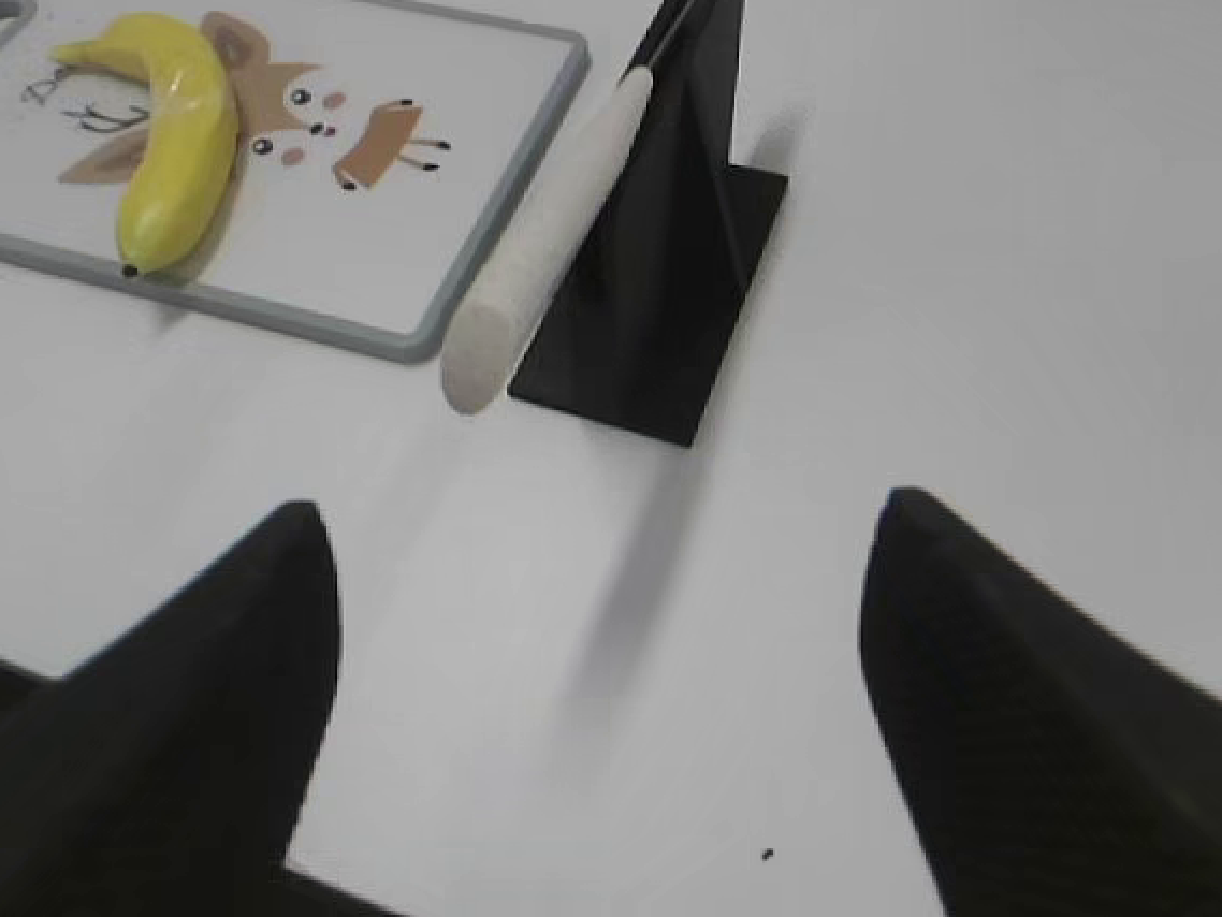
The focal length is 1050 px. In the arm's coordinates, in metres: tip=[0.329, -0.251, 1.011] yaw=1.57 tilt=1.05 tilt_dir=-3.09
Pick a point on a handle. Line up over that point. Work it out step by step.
Handle: pixel (510, 295)
Where the gripper would land: (671, 915)
Offset right in the picture ≈ -0.030 m
Offset up in the picture ≈ 0.123 m
Picture right, in the arm's axes = (cos(yaw), sin(yaw)) = (cos(1.57), sin(1.57)) = (0.001, 1.000)
Picture up, in the arm's axes = (-sin(yaw), cos(yaw)) = (-1.000, 0.001)
Move = offset right * picture right + offset up * picture up = -0.030 * (0.001, 1.000) + 0.123 * (-1.000, 0.001) = (-0.123, -0.030) m
Target = tip + move = (0.329, -0.251) + (-0.123, -0.030) = (0.206, -0.281) m
Distance to move = sqrt((-0.123)^2 + (-0.030)^2) = 0.127 m
Lined up to begin with (within 0.02 m)? 0.127 >= 0.02, so no
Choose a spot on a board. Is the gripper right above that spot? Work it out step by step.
Board: pixel (400, 121)
Where the gripper would land: (671, 915)
Offset right in the picture ≈ -0.112 m
Offset up in the picture ≈ 0.347 m
Picture right, in the arm's axes = (cos(yaw), sin(yaw)) = (cos(1.57), sin(1.57)) = (0.001, 1.000)
Picture up, in the arm's axes = (-sin(yaw), cos(yaw)) = (-1.000, 0.001)
Move = offset right * picture right + offset up * picture up = -0.112 * (0.001, 1.000) + 0.347 * (-1.000, 0.001) = (-0.347, -0.112) m
Target = tip + move = (0.329, -0.251) + (-0.347, -0.112) = (-0.018, -0.363) m
Distance to move = sqrt((-0.347)^2 + (-0.112)^2) = 0.365 m
Lined up (within 0.02 m)? 0.365 >= 0.02, so no
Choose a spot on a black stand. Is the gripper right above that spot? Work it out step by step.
Black stand: pixel (634, 338)
Where the gripper would land: (671, 915)
Offset right in the picture ≈ -0.002 m
Offset up in the picture ≈ 0.188 m
Picture right, in the arm's axes = (cos(yaw), sin(yaw)) = (cos(1.57), sin(1.57)) = (0.001, 1.000)
Picture up, in the arm's axes = (-sin(yaw), cos(yaw)) = (-1.000, 0.001)
Move = offset right * picture right + offset up * picture up = -0.002 * (0.001, 1.000) + 0.188 * (-1.000, 0.001) = (-0.188, -0.002) m
Target = tip + move = (0.329, -0.251) + (-0.188, -0.002) = (0.141, -0.253) m
Distance to move = sqrt((-0.188)^2 + (-0.002)^2) = 0.188 m
Lined up (within 0.02 m)? 0.188 >= 0.02, so no
